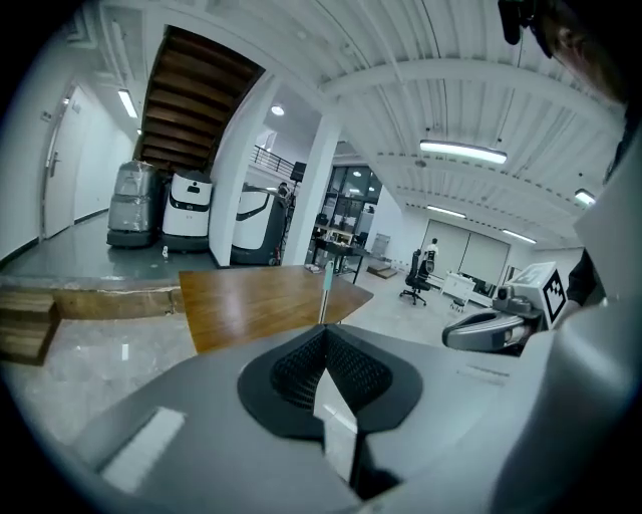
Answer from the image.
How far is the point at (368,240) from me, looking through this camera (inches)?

250.1 in

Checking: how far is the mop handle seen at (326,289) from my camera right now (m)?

0.504 m

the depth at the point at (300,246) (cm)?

199.0 cm

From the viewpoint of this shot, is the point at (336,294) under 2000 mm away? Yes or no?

yes

